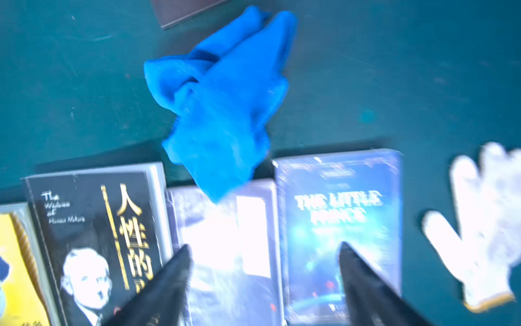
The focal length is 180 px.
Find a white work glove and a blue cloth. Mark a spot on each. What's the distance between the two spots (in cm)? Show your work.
White work glove: at (473, 255), depth ≈ 25.3 cm
Blue cloth: at (223, 86), depth ≈ 15.1 cm
Difference across the image ≈ 37.4 cm
Depth difference = 25.3 − 15.1 = 10.2 cm
Straight-line distance = √(difference across the image² + depth difference²) = √(37.4² + 10.2²) = 38.8 cm
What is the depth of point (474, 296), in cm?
26.0
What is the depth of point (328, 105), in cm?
21.5
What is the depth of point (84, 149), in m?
0.208
